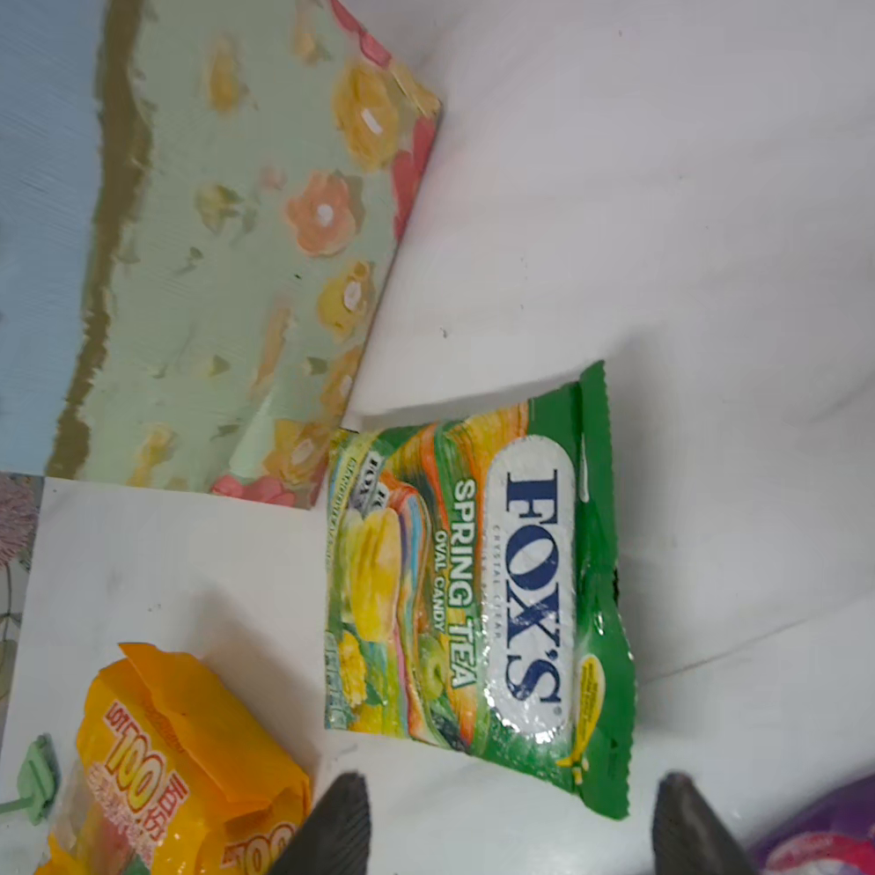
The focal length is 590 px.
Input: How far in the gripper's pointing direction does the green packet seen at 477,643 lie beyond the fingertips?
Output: Estimated 4.0 inches.
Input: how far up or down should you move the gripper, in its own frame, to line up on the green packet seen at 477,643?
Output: It's 2.4 inches down in the gripper's frame.
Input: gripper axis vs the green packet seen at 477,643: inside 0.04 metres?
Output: No
